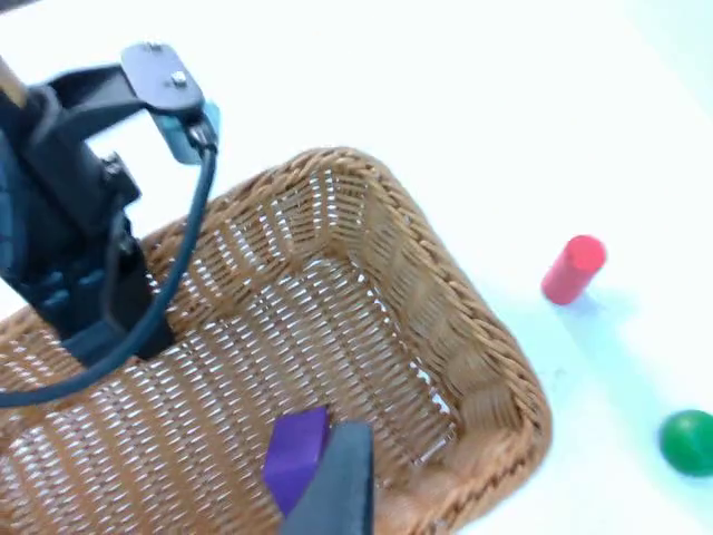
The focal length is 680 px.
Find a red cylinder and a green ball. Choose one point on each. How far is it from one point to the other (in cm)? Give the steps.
Red cylinder: at (574, 270), depth ≈ 46.7 cm
Green ball: at (686, 438), depth ≈ 44.6 cm
Difference in the image plane ≈ 12.8 cm
Depth difference = 46.7 − 44.6 = 2.1 cm
Total distance = √(difference in the image plane² + depth difference²) = √(12.8² + 2.1²) = 13.0 cm
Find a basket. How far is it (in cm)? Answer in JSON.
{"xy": [490, 358], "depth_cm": 36.2}
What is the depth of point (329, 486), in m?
0.091
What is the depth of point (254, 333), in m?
0.504
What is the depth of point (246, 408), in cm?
48.2
